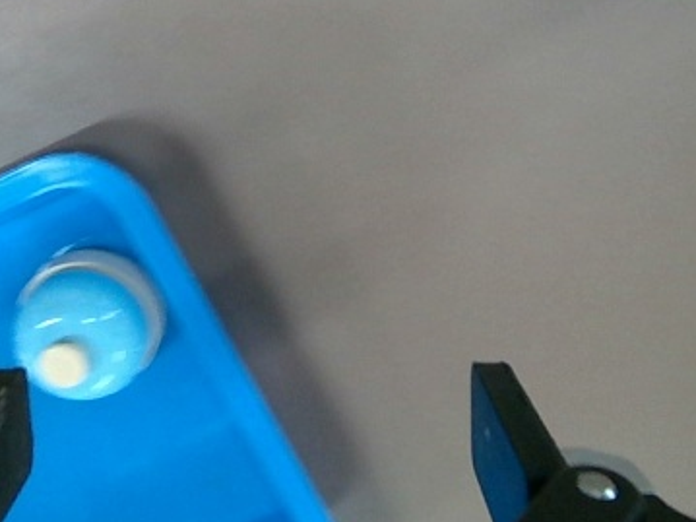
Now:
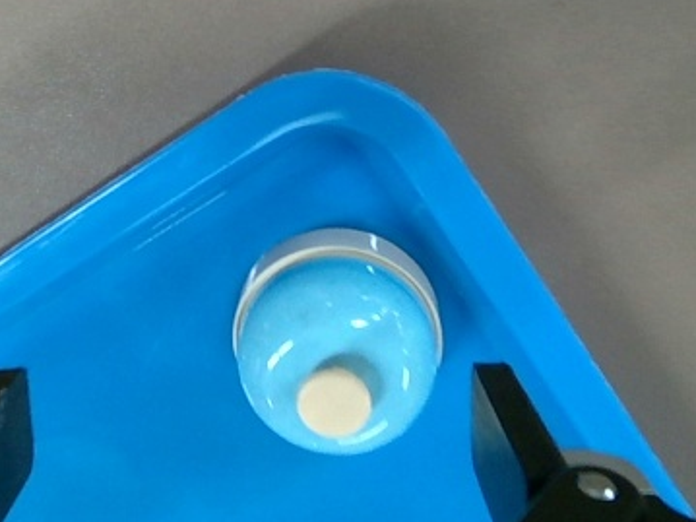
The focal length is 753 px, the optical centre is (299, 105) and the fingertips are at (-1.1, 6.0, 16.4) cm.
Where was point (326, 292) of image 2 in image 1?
[73, 293]
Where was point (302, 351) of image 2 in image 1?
[49, 330]
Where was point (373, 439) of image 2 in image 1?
[97, 391]
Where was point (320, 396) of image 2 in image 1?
[54, 360]
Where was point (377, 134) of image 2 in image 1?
[109, 198]
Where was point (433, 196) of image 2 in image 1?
[144, 242]
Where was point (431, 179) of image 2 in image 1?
[143, 231]
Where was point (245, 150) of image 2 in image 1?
[24, 197]
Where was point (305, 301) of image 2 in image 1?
[59, 298]
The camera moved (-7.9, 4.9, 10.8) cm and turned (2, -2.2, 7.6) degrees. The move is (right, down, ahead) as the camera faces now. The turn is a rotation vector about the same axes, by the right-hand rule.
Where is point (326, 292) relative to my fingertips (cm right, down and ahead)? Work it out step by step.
In image 1: (73, 293)
Lens distortion: small
With the camera's turn undone = (73, 293) rotated by (-2, 2.2, -7.6) degrees = (130, 346)
Disparity in x = 130 - 326 = -196 px
Pixels from centre = 130 - 299 = -169 px
Depth = (focal length · move right - pixels from centre · move ahead) / disparity = (753 · (-7.9) - (-169) · 10.8) / (-196) = (-5948.7 - (-1825.2)) / (-196) = -4123.5 / (-196) = 21.0 cm
Right of the camera = (x - centre x) · depth / focal length = (326 - 299) · 21.0 / 753 = 0.8 cm
Down from the camera = (y - centre y) · depth / focal length = (292 - 105) · 21.0 / 753 = 5.2 cm
From the fingertips = (right, down, depth) - fingertips = (0.8, 5.2, 21.0) - (-1.1, 6.0, 16.4) = (1.9, -0.8, 4.6) cm
Between the fingers? no
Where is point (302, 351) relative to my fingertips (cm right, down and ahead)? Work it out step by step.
In image 1: (49, 330)
Lens distortion: small
With the camera's turn undone = (49, 330) rotated by (-2, 2.2, -7.6) degrees = (111, 386)
Disparity in x = 111 - 302 = -191 px
Pixels from centre = 111 - 299 = -188 px
Depth = (focal length · move right - pixels from centre · move ahead) / disparity = (753 · (-7.9) - (-188) · 10.8) / (-191) = (-5948.7 - (-2030.4)) / (-191) = -3918.3 / (-191) = 20.5 cm
Right of the camera = (x - centre x) · depth / focal length = (302 - 299) · 20.5 / 753 = 0.1 cm
Down from the camera = (y - centre y) · depth / focal length = (351 - 105) · 20.5 / 753 = 6.7 cm
From the fingertips = (right, down, depth) - fingertips = (0.1, 6.7, 20.5) - (-1.1, 6.0, 16.4) = (1.2, 0.7, 4.1) cm
Between the fingers? no
